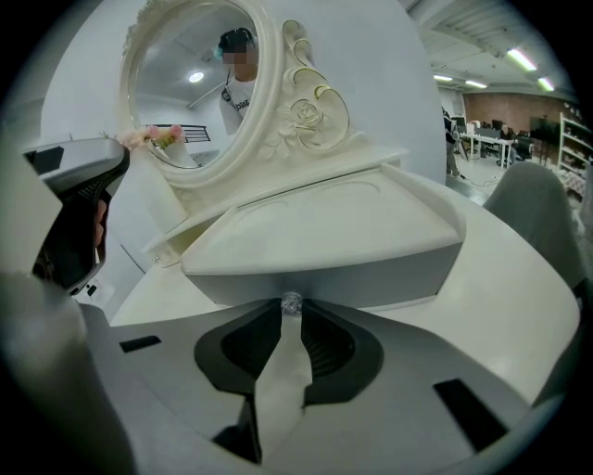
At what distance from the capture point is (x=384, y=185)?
0.415 ft

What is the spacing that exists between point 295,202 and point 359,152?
19.5cm

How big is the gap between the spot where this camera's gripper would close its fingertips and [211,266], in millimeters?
73

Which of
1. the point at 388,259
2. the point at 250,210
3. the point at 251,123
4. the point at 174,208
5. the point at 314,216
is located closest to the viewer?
the point at 388,259

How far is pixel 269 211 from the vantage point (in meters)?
0.172

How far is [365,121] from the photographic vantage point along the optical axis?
0.790ft

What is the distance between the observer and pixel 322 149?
0.269 m

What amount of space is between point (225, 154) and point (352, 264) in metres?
0.338

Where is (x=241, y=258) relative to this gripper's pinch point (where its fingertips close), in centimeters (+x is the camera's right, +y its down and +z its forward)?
(-3.7, -3.3, 0.3)

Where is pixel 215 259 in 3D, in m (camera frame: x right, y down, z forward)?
(-0.077, 0.024, 0.122)

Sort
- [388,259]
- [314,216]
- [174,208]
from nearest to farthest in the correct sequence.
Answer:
[388,259]
[314,216]
[174,208]

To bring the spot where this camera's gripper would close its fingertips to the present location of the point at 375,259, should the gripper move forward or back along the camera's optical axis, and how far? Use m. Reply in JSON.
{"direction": "back", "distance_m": 0.036}

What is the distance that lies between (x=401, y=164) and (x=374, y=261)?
199mm

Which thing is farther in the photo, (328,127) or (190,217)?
(190,217)

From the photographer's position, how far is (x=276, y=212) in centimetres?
16.1

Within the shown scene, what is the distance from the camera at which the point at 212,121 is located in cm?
400.9

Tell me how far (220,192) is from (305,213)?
0.982 feet

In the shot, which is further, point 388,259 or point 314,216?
point 314,216

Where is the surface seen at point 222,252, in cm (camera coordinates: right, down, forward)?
(-7.4, 1.9, 13.2)

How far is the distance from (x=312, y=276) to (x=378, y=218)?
0.206ft

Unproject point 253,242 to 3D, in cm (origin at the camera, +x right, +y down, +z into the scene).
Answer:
(-4.1, 0.8, 13.3)

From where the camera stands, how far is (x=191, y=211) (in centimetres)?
35.0

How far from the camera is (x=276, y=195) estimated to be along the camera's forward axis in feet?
0.677

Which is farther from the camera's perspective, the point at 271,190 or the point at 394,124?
the point at 394,124

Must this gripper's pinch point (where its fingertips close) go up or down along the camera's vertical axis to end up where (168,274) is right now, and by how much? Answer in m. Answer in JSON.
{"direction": "down", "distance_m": 0.063}

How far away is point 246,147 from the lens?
0.266 metres

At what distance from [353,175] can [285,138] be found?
18.1 cm
